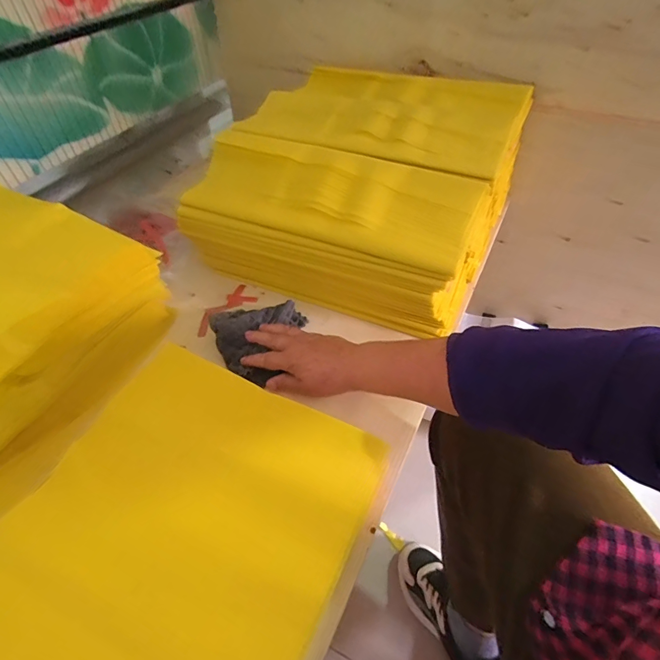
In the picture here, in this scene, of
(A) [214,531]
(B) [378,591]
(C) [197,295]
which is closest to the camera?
(A) [214,531]

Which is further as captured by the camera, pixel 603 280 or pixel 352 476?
pixel 603 280

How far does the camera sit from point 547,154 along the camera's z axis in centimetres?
69.1

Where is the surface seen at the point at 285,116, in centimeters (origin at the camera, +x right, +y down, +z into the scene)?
(-6.4, -30.8, 57.4)

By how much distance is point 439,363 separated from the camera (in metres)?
0.36

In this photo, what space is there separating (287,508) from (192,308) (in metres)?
0.34

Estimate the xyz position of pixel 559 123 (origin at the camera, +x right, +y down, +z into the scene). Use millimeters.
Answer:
(379, -340, 656)

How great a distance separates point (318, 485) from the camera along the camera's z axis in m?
0.35

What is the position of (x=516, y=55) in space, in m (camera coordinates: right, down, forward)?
(0.295, -0.434, 0.629)

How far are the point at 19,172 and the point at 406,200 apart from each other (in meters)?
0.56

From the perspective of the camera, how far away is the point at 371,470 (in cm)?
36.1

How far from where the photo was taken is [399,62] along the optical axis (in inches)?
28.28

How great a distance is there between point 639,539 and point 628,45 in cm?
64.2

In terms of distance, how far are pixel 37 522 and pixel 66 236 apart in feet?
0.98

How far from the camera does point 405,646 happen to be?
0.65m

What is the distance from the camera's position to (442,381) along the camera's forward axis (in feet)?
1.16

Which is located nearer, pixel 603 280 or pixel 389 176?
pixel 389 176

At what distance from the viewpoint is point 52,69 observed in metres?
0.58

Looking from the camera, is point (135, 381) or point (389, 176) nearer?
point (135, 381)

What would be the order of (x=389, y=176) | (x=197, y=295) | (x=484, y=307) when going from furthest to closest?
(x=484, y=307)
(x=197, y=295)
(x=389, y=176)

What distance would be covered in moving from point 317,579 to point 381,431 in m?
0.17

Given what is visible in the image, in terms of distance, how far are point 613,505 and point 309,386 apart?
0.32m

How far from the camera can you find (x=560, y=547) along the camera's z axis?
0.39 m
